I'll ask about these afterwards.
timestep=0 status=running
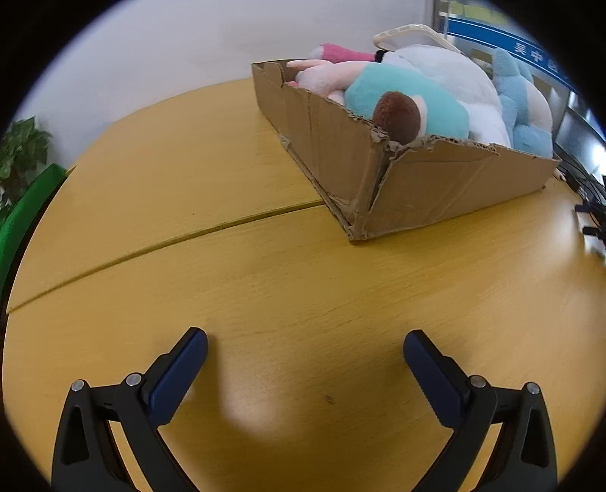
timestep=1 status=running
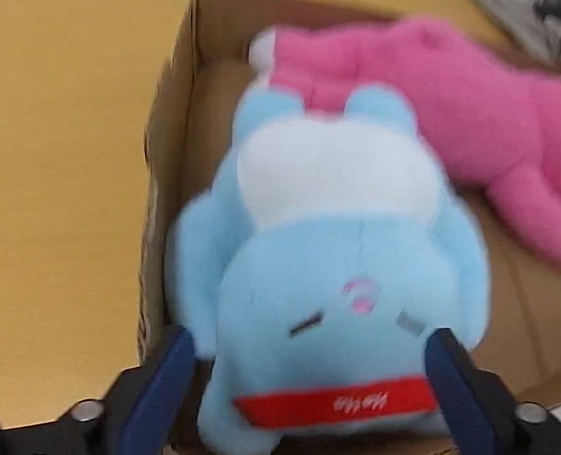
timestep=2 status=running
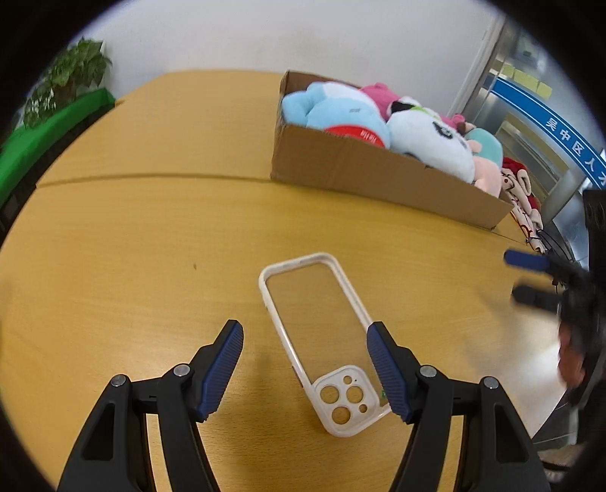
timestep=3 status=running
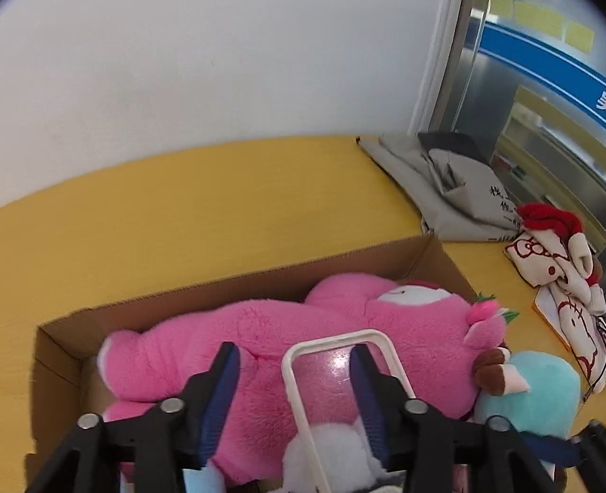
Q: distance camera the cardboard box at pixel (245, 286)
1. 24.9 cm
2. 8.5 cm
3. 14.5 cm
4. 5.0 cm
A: 1. 24.9 cm
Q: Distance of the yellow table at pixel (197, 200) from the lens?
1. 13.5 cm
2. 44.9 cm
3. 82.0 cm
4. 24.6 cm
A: 2. 44.9 cm
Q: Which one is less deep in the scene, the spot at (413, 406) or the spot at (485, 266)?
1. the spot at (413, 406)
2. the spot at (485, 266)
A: 1. the spot at (413, 406)
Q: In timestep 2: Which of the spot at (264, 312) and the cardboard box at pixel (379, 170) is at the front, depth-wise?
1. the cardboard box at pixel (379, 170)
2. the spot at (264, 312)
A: 2. the spot at (264, 312)
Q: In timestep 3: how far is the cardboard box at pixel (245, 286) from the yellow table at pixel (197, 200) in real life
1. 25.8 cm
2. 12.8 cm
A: 1. 25.8 cm
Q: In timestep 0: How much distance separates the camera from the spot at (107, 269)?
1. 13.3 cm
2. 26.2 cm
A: 1. 13.3 cm
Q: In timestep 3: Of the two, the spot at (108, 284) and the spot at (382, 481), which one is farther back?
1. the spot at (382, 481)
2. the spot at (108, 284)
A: 2. the spot at (108, 284)
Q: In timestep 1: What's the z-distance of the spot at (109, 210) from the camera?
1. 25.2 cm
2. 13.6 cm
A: 1. 25.2 cm
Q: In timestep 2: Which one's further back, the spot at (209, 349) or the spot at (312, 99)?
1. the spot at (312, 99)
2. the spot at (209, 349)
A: 1. the spot at (312, 99)
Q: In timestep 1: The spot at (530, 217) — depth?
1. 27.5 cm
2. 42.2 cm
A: 1. 27.5 cm
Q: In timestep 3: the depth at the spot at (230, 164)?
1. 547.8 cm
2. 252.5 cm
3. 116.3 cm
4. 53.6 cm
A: 4. 53.6 cm
